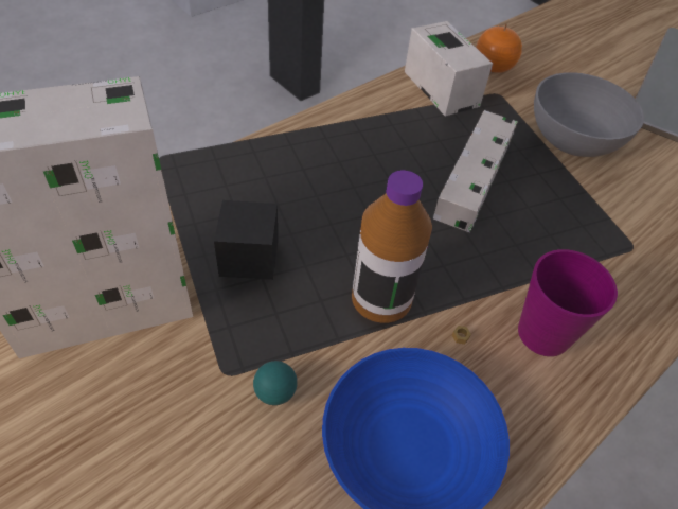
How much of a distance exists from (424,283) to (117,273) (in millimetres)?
314

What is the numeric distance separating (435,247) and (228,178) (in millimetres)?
266

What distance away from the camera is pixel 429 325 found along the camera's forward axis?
0.626m

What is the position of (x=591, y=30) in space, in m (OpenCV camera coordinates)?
(0.445, -0.394, 1.042)

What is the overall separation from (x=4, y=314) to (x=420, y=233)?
0.361 m

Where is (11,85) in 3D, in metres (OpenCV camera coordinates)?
(-1.075, -0.555, 2.033)

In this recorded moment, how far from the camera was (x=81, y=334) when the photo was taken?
0.576 m

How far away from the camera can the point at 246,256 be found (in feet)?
2.036

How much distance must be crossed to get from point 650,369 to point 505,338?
0.151m

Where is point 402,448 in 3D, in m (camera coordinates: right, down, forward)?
(0.056, 0.172, 0.535)

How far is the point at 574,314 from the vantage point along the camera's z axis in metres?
0.533

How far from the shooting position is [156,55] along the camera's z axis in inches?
86.58

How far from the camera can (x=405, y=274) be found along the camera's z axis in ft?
1.846

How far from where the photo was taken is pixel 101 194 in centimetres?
46.0

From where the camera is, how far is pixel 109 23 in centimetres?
230.8

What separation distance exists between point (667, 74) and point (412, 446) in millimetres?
770

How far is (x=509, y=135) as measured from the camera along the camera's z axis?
30.58 inches
